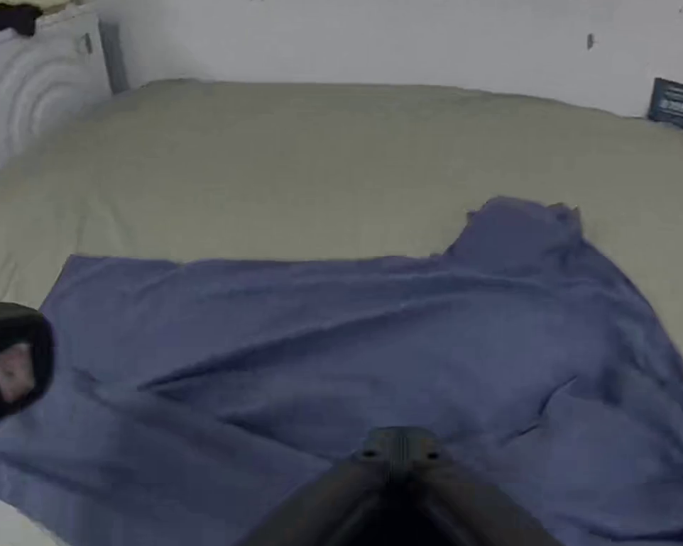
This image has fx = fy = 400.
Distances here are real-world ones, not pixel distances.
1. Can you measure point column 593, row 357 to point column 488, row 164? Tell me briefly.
Straight line: 0.392 meters.
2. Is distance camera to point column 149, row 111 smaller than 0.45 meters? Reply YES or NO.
NO
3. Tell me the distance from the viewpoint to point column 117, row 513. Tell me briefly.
It's about 0.207 meters away.
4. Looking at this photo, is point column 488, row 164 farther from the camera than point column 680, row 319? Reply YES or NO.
YES
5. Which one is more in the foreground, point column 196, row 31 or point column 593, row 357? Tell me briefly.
Should be point column 593, row 357.
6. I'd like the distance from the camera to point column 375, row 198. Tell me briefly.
Its depth is about 0.516 meters.
